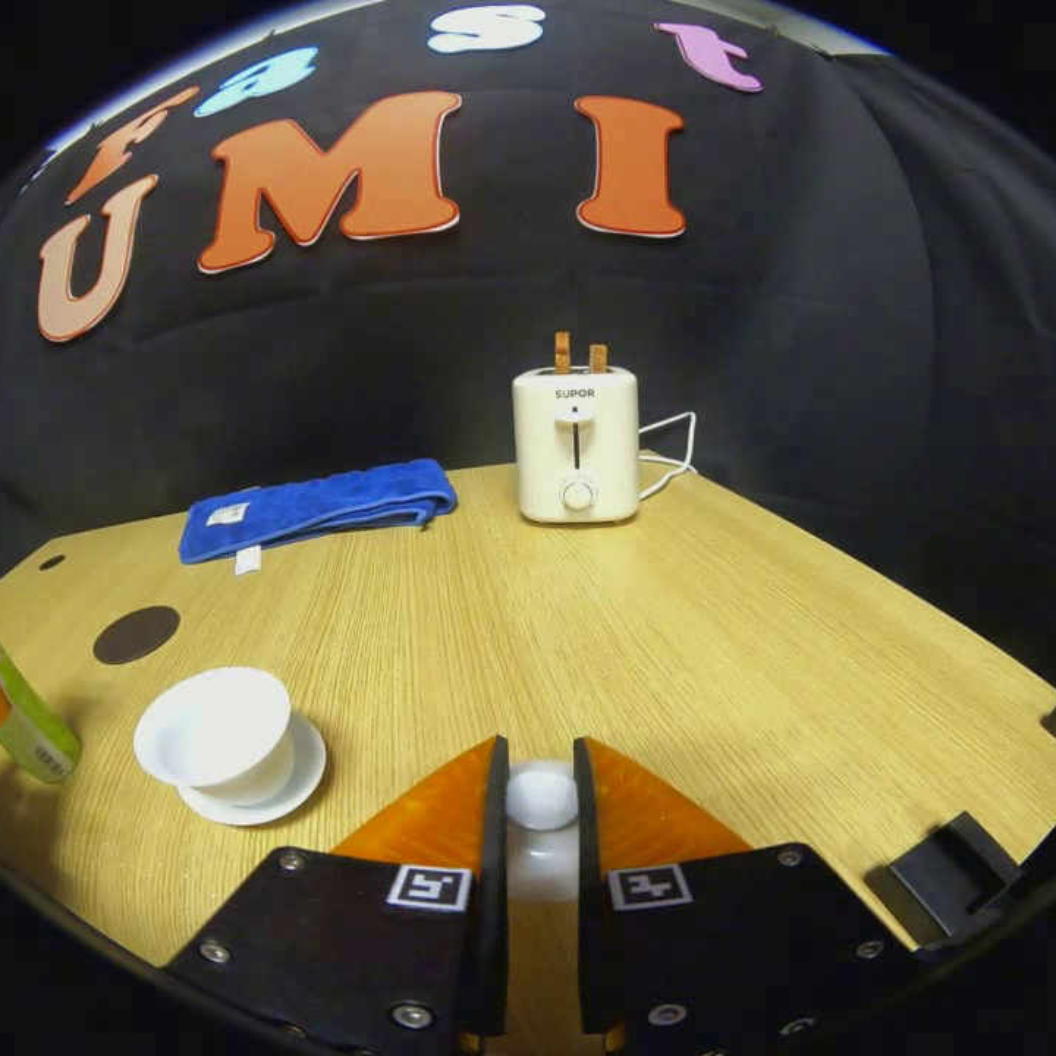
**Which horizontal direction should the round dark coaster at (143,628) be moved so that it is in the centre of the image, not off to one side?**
right

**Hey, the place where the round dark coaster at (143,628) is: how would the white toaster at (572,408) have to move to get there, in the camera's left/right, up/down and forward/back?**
left: 37.8 centimetres, down: 22.7 centimetres, back: 12.6 centimetres

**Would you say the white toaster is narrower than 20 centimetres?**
yes

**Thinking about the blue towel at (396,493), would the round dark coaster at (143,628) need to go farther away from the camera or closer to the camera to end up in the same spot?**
farther

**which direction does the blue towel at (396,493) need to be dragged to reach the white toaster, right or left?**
right

